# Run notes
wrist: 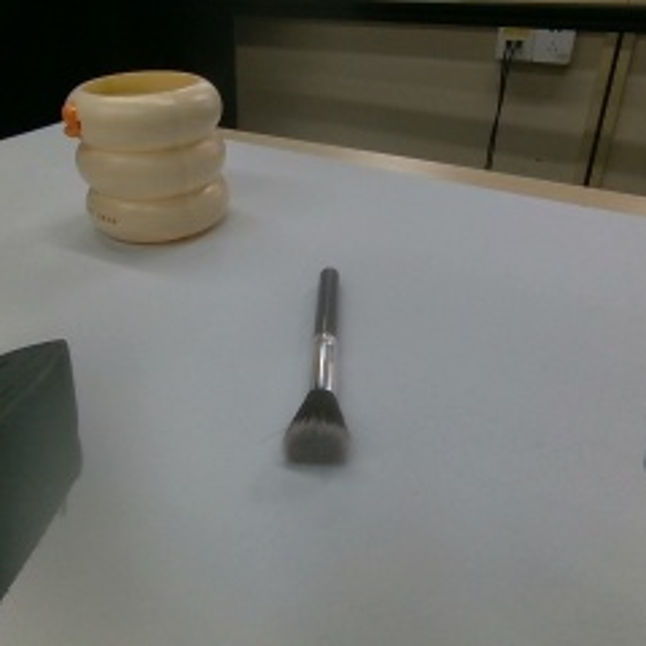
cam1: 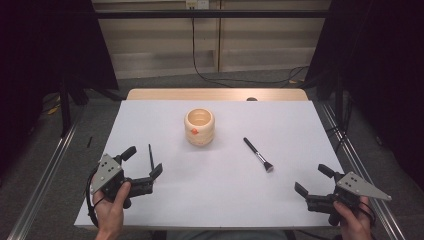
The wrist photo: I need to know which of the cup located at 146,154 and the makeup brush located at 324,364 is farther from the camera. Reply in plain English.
The cup.
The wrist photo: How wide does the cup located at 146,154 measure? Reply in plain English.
About 98 mm.
